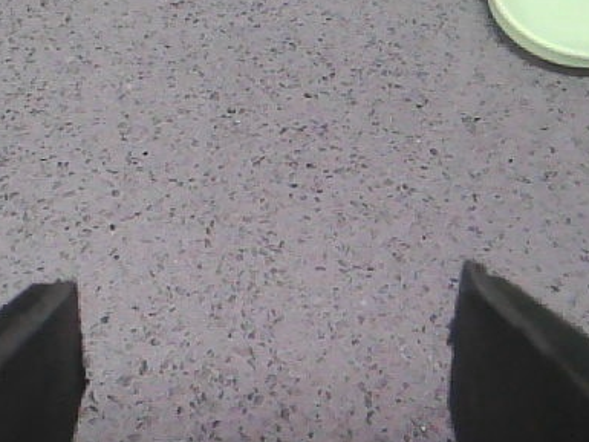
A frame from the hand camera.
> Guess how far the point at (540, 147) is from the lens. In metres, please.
0.290 metres
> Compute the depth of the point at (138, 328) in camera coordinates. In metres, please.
0.234 metres
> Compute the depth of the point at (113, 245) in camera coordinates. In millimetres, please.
247 millimetres
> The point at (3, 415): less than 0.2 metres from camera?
yes
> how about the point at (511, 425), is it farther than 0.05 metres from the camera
yes
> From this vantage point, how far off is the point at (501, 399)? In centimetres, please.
10.2 centimetres
